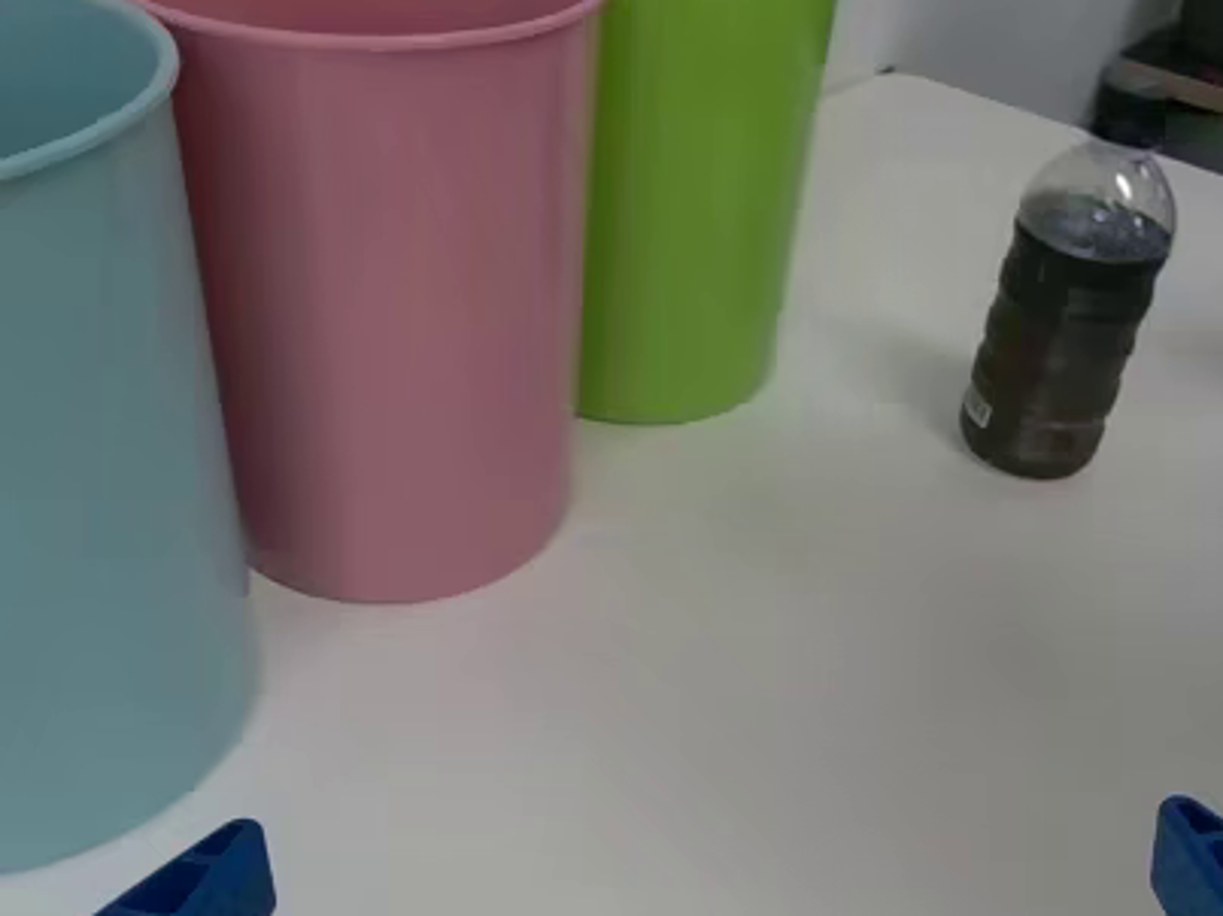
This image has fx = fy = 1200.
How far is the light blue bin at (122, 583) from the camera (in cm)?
32.8
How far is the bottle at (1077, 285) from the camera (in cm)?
51.4
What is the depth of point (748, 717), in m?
0.41
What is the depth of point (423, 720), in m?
0.39
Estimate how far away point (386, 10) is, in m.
0.44
